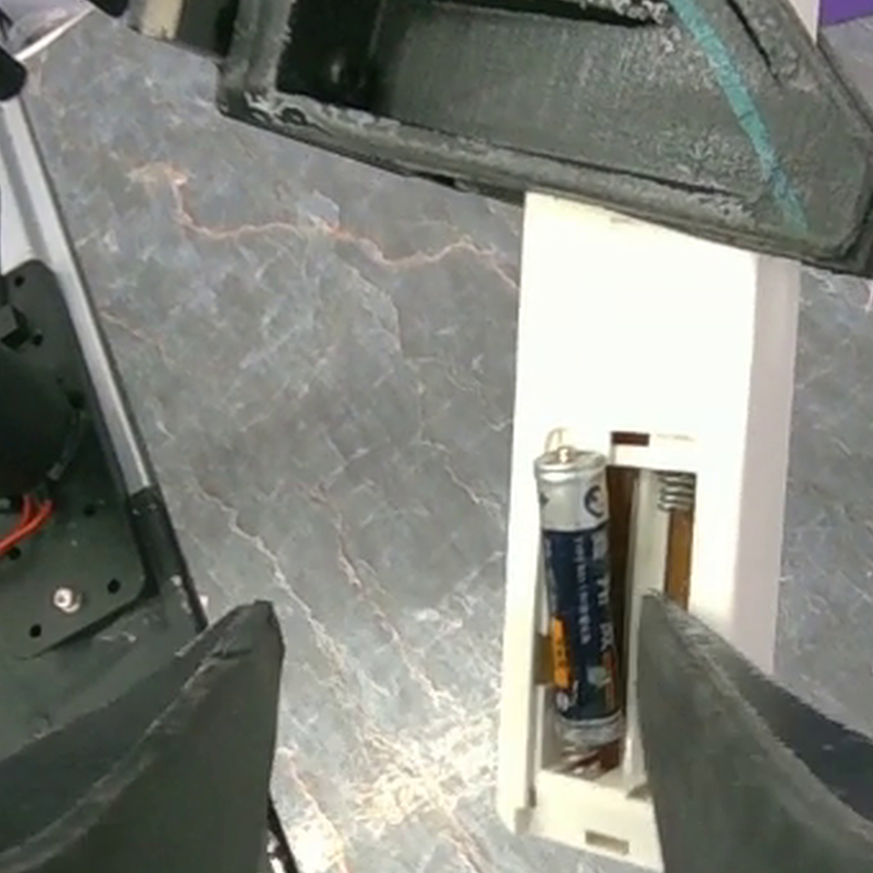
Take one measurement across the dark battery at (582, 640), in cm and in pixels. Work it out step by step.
Actual size ≈ 4.4 cm
Opposite edges: (567, 447), (591, 754)
Size in pixels = √((591 - 567)² + (754 - 447)²) = 308 px
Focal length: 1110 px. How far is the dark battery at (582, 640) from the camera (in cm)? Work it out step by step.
Distance from the camera = focal length · actual size / size in pixels = 1110 · 4.4 / 308 = 15.9 cm
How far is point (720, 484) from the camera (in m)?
0.144
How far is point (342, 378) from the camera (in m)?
0.481
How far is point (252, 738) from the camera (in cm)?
12.8
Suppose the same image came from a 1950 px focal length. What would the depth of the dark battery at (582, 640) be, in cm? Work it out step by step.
Distance from the camera = focal length · actual size / size in pixels = 1950 · 4.4 / 308 = 27.9 cm
